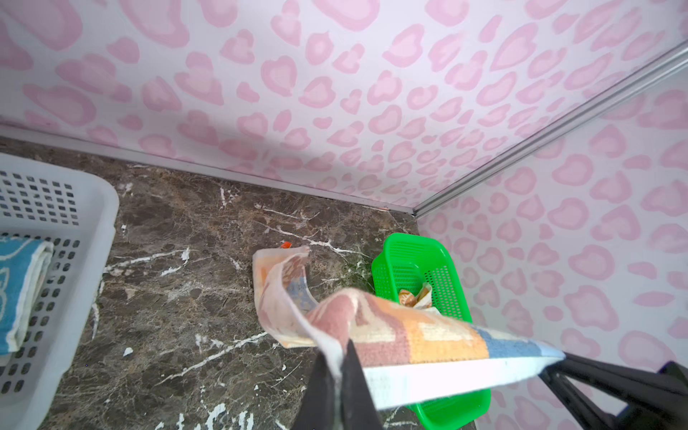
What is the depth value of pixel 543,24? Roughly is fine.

0.39 metres

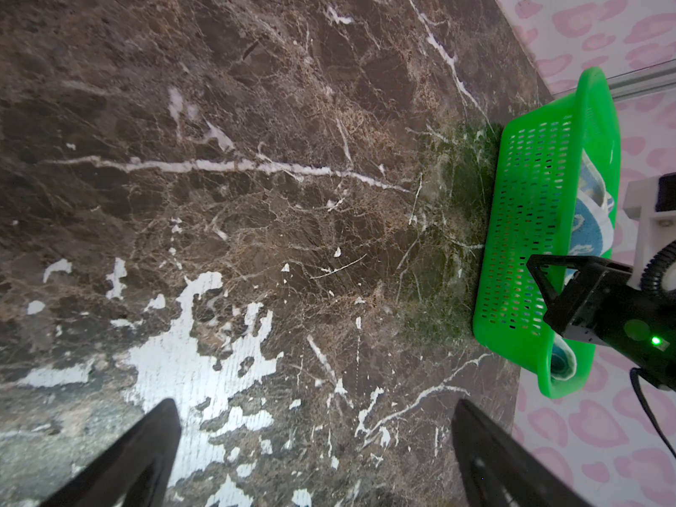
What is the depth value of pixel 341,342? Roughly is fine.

0.26 metres

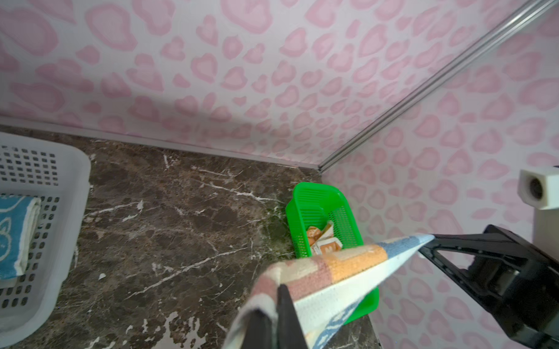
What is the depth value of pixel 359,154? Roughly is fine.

0.87 metres

